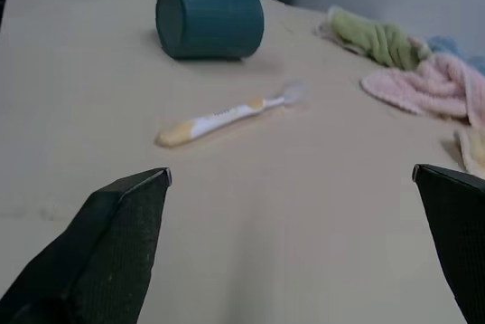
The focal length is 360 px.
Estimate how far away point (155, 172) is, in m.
0.095
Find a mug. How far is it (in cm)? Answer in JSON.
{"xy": [210, 19], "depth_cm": 36.3}
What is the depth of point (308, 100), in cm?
40.8
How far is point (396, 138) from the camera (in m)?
0.403
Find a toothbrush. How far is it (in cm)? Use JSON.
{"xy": [225, 118], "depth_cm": 29.4}
